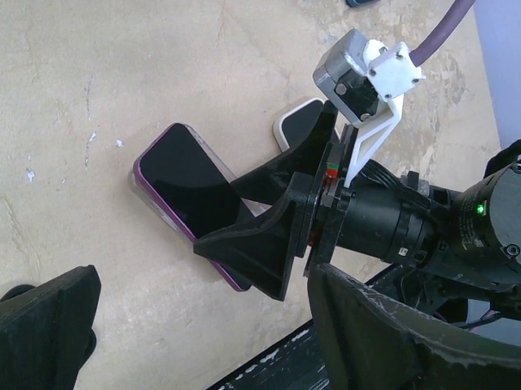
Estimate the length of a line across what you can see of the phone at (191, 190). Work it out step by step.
Actual span ≈ 7.1 cm
Edges: (163, 218), (221, 161)
Span in the image = √((221 − 163)² + (218 − 161)²) = 81 px
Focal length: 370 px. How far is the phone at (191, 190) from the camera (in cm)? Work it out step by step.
Depth = focal length × actual span / span in the image = 370 × 7.1 / 81 = 32.4 cm
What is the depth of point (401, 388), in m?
0.077
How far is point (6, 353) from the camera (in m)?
0.084
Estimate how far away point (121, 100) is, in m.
0.301
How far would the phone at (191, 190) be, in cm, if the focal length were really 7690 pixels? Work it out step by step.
Depth = focal length × actual span / span in the image = 7690 × 7.1 / 81 = 674.1 cm
